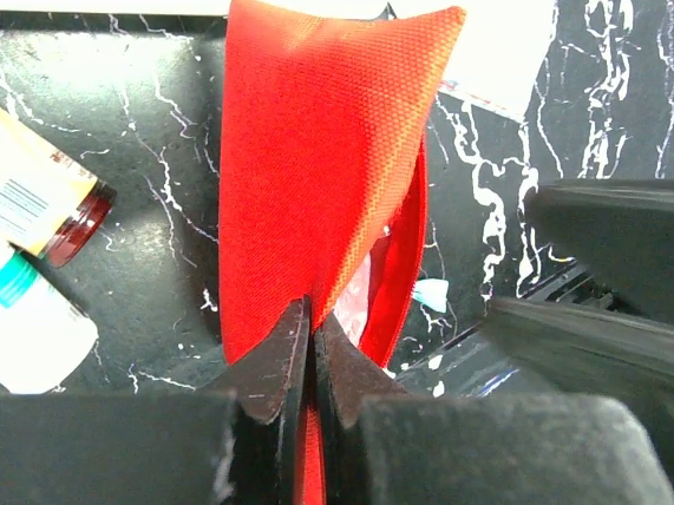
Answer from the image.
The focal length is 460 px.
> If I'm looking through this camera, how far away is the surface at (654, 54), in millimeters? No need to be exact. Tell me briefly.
Around 398 mm.
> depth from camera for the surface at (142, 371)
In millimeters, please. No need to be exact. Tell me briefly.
Around 264 mm.
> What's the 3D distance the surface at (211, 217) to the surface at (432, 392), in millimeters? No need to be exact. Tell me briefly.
Roughly 244 mm in a straight line.
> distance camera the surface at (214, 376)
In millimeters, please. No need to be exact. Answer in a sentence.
It's roughly 288 mm from the lens.
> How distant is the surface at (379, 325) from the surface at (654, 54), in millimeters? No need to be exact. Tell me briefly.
About 383 mm apart.
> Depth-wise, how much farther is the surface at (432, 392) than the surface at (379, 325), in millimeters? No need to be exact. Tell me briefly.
Around 209 mm, I think.
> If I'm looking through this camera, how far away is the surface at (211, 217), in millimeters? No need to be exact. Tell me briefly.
Looks like 257 mm.
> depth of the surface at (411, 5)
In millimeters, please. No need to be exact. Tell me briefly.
Looks like 275 mm.
